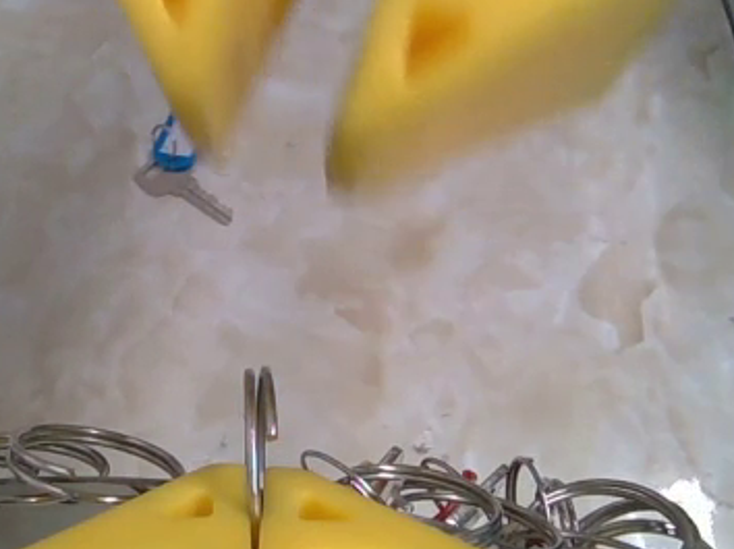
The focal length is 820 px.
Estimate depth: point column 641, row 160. Roughly 14.7 in.
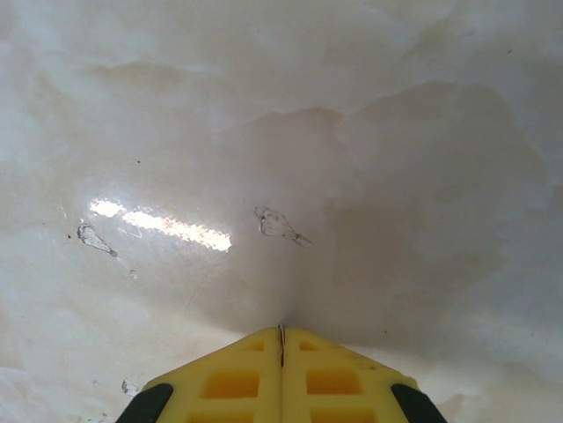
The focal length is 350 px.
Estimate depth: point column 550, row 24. Roughly 2.6 in.
